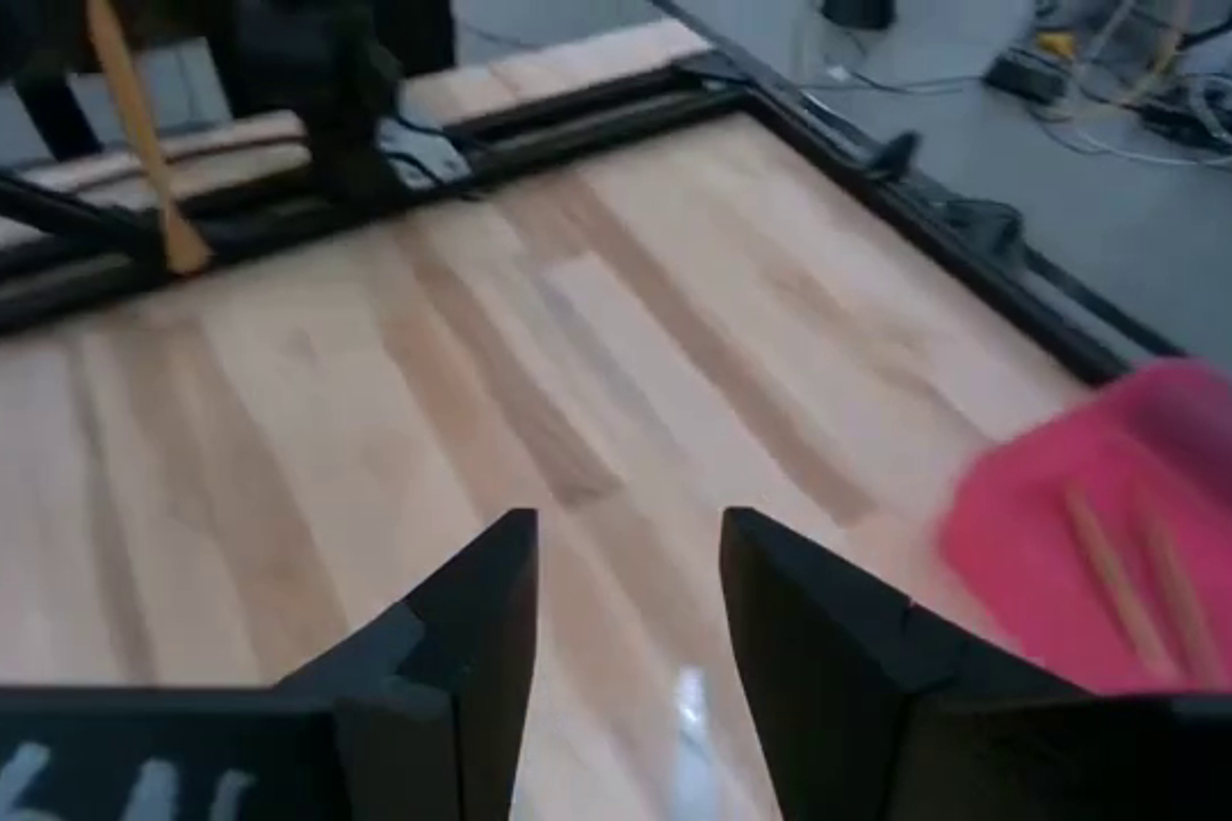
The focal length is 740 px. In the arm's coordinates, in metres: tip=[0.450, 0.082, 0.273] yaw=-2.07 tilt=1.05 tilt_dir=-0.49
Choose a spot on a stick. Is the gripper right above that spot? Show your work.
Stick: pixel (1132, 614)
Going straight down, the gripper lands: below the picture
Error right in the picture ≈ 0.293 m
Error up in the picture ≈ 0.115 m
Picture right, in the arm's axes = (cos(yaw), sin(yaw)) = (cos(-2.07), sin(-2.07)) = (-0.479, -0.878)
Picture up, in the arm's axes = (-sin(yaw), cos(yaw)) = (0.878, -0.479)
Move = error right × picture right + error up × picture up = 0.293 × (-0.479, -0.878) + 0.115 × (0.878, -0.479) = (-0.039, -0.312) m
Target = tip + move = (0.450, 0.082) + (-0.039, -0.312) = (0.411, -0.230) m
Distance to move = √((-0.039)² + (-0.312)²) = 0.314 m
Lined up (within 0.02 m)? 0.314 ≥ 0.02, so no
